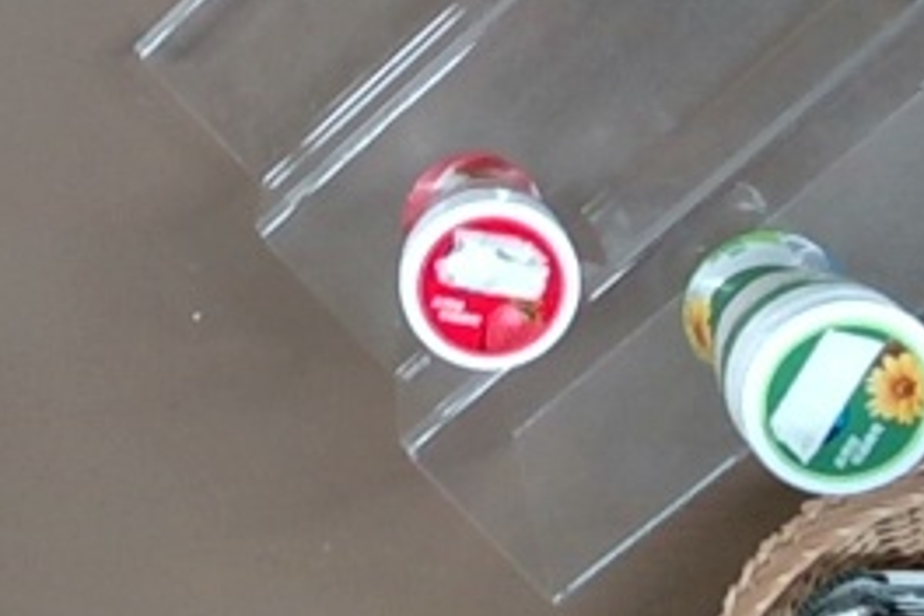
- the lid at pixel (488,264) width (real): 2 inches.
- the lid at pixel (488,264) distance from viewpoint: 16 inches.
